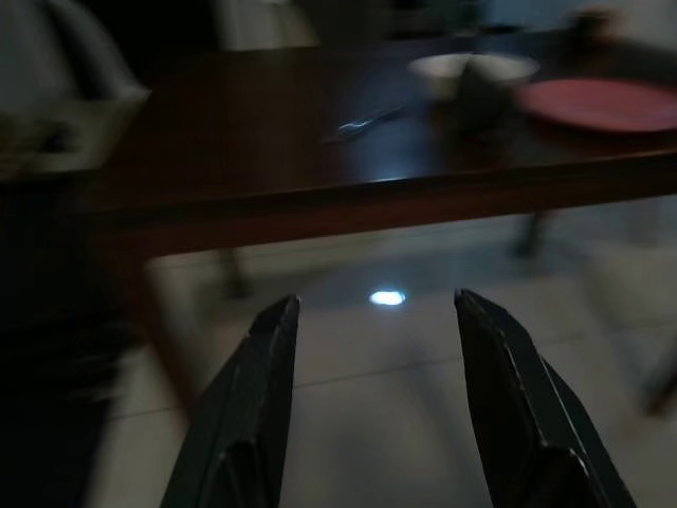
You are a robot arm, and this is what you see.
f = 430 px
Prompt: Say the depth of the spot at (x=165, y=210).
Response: That's 41.7 cm.

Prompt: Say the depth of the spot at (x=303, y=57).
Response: That's 89.0 cm.

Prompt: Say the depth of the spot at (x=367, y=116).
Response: That's 59.8 cm.

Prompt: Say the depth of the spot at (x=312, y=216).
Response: That's 44.6 cm.

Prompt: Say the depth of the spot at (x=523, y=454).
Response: That's 7.1 cm.

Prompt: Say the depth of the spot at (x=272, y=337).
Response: That's 8.9 cm.

